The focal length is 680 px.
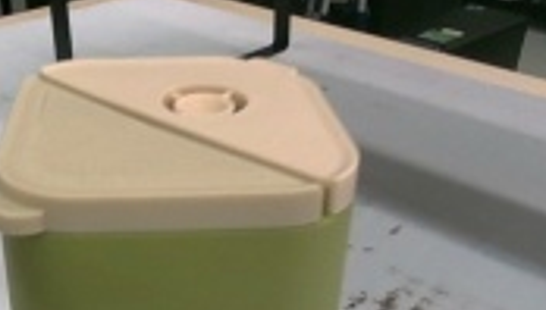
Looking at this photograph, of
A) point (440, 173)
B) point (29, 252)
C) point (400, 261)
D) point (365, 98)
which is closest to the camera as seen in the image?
point (29, 252)

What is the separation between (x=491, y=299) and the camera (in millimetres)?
286

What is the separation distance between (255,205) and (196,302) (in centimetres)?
1.9

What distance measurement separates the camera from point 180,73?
142mm

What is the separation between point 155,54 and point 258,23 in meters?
0.117

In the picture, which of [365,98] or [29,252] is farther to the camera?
[365,98]

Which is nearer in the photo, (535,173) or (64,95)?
(64,95)

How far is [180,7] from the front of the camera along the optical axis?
63.8 centimetres

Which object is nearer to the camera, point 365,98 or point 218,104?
point 218,104

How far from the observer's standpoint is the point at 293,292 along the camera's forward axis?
0.110 metres

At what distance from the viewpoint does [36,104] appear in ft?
0.404

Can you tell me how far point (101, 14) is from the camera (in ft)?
2.000

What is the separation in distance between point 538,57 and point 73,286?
277.4 cm

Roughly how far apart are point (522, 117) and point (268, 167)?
14.81 inches

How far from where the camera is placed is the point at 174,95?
13.4 centimetres

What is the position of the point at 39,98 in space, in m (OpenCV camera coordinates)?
(-0.045, -0.011, 0.125)

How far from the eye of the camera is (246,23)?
1.971 feet

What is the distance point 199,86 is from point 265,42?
1.405 ft

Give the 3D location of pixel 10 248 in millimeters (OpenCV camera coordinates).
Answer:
(-41, 15, 102)

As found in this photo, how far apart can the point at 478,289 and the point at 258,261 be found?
207 mm

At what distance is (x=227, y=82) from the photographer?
0.455 feet

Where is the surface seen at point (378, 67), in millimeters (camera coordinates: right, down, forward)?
(73, -63, 519)

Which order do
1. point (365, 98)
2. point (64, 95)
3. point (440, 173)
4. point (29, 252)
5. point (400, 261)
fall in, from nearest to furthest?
point (29, 252) < point (64, 95) < point (400, 261) < point (440, 173) < point (365, 98)
